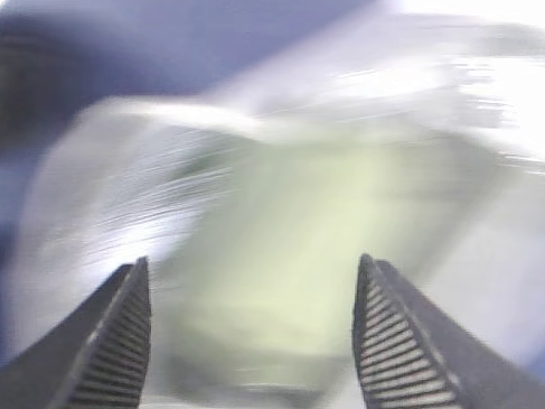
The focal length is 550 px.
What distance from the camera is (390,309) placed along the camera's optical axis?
0.320ft

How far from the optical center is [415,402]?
0.086m

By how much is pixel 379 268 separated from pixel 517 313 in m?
0.196

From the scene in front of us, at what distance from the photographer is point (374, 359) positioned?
0.353ft

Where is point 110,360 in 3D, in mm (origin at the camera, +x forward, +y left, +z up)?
(92, 27, -26)

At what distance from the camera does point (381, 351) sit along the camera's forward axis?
10.3 cm

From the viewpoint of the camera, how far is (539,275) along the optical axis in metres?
0.275

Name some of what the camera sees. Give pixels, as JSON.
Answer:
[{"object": "lunch box", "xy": [297, 236]}]

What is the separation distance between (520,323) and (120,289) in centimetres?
23.3

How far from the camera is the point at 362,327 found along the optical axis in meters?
0.115

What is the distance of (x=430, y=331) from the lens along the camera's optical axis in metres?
0.089

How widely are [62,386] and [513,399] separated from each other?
59mm

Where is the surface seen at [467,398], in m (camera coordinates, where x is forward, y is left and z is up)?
(0.072, -0.025, -0.024)

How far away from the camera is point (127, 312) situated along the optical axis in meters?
0.101
